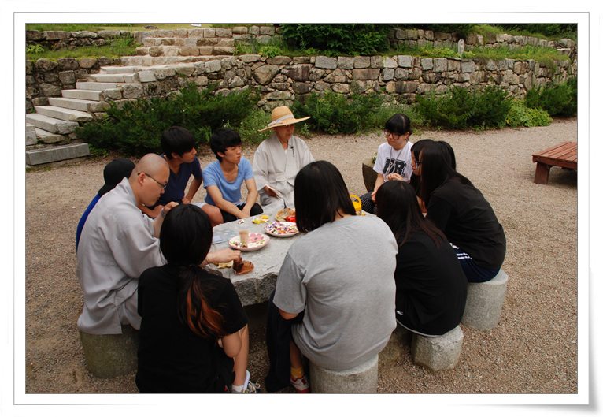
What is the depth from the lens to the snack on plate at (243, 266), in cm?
264.5
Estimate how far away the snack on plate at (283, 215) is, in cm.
358.8
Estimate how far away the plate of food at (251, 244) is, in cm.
299.9
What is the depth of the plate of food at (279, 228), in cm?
323.1
